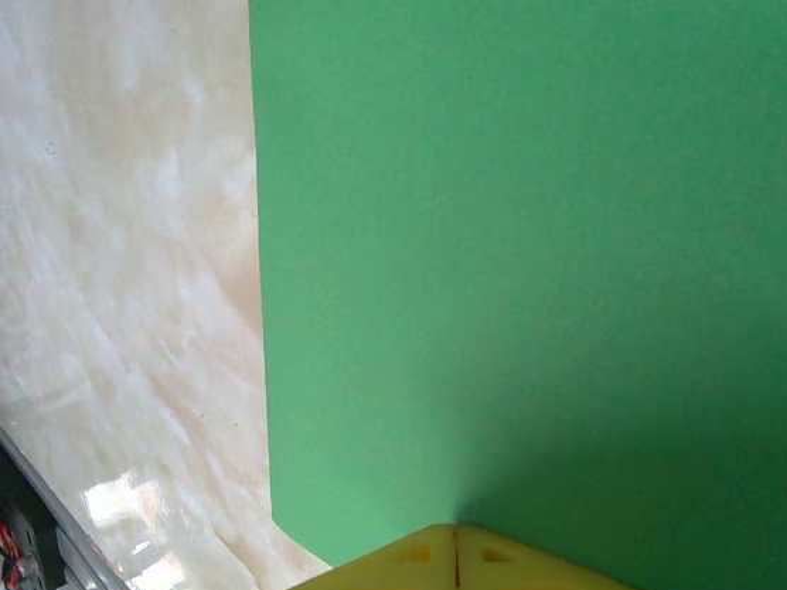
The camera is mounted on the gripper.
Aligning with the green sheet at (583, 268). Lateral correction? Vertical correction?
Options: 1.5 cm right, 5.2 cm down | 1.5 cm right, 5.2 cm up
1.5 cm right, 5.2 cm up
